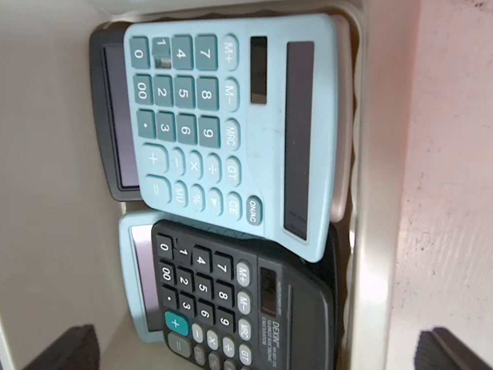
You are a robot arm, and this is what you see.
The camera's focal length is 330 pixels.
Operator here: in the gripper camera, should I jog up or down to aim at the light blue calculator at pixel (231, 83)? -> Judging by the wrist camera, the tool tip reaches alignment with the light blue calculator at pixel (231, 83) by moving up.
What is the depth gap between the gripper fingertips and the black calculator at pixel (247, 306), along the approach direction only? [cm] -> Moving straight along its axis, the tool tip reaches the level of the black calculator at pixel (247, 306) after 10.2 cm.
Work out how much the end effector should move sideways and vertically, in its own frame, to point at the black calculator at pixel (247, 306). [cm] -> To line the gripper up with the black calculator at pixel (247, 306) in its own frame, it should move 1.2 cm to the left and 10.1 cm down.
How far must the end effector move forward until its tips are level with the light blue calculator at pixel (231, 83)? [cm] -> Ignoring sideways offset, the light blue calculator at pixel (231, 83) is ahead of the fingertips along the gripper's axis by 12.2 cm.
